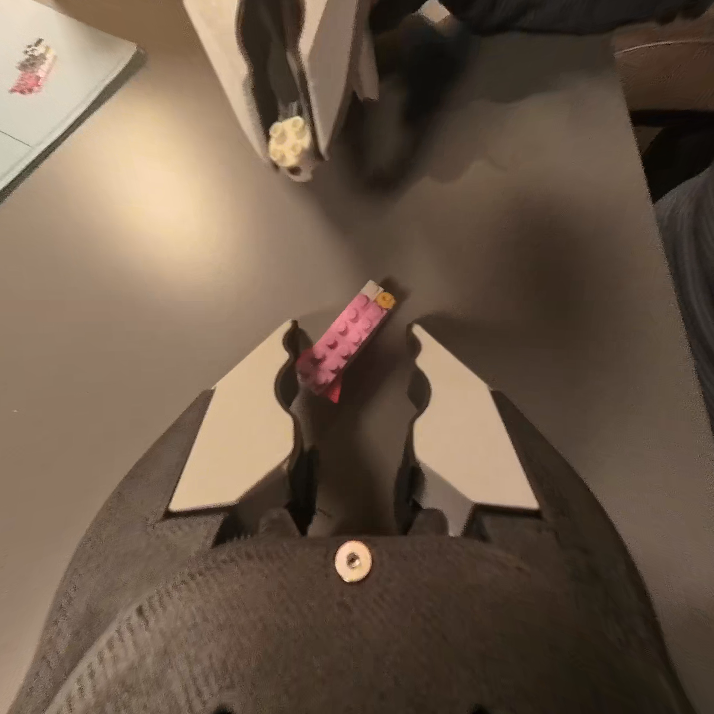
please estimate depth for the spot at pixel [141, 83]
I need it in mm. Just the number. 190
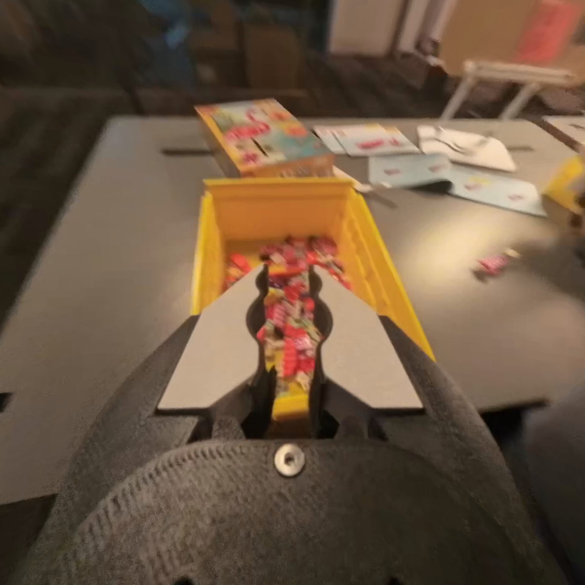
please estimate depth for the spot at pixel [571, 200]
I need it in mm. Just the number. 516
